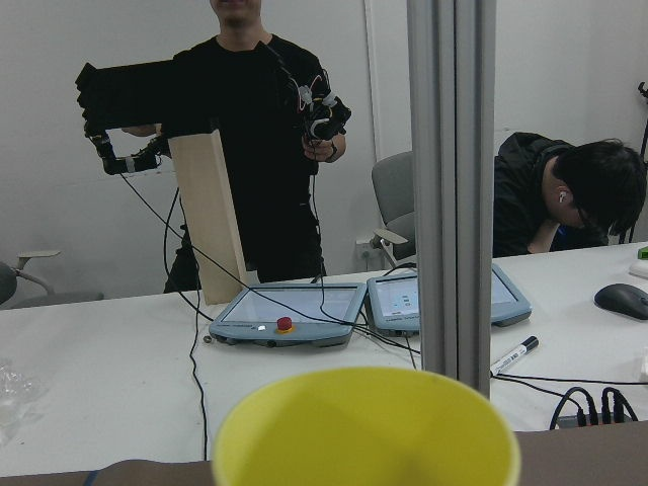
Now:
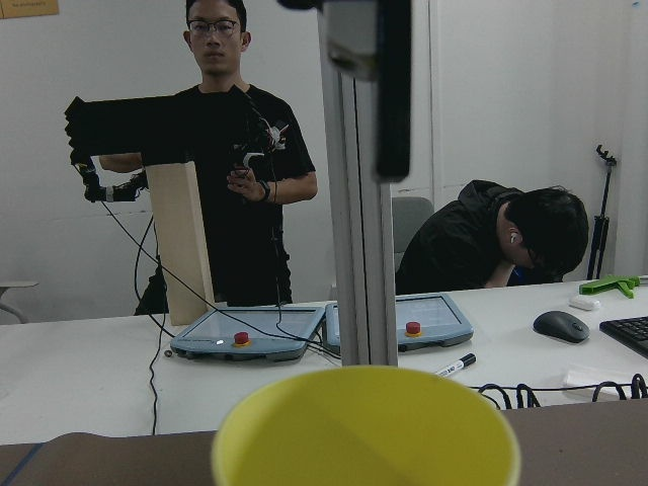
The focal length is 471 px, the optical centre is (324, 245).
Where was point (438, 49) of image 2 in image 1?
out of view
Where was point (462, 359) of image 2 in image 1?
[524, 344]
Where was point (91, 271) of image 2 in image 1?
[112, 236]
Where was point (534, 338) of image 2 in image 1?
[597, 315]
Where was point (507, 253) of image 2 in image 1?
[554, 213]
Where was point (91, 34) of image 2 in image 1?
out of view
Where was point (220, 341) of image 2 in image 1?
[261, 327]
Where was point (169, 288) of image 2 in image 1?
[201, 267]
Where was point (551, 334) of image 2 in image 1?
[615, 310]
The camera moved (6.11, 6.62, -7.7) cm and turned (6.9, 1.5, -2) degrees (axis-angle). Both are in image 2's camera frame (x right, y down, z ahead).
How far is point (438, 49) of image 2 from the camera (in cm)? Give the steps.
In image 1: out of view, so can't triangulate
Depth by eye ≈ 229.8 cm
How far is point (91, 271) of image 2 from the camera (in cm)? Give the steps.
In image 1: (112, 236)
Lens distortion: small
Without the rotation = (112, 236) rotated by (-6.9, -1.5, 2) degrees = (96, 285)
Disparity in y = 285 - 271 = 14 px
Pixels from centre = 285 - 245 = 40 px
Depth = (focal length · move down - pixels from centre · move ahead) / disparity = (471 · 6.62 - 40 · (-7.7)) / 14 = (3118.02 - (-308)) / 14 = 3426.02 / 14 = 244.7 cm
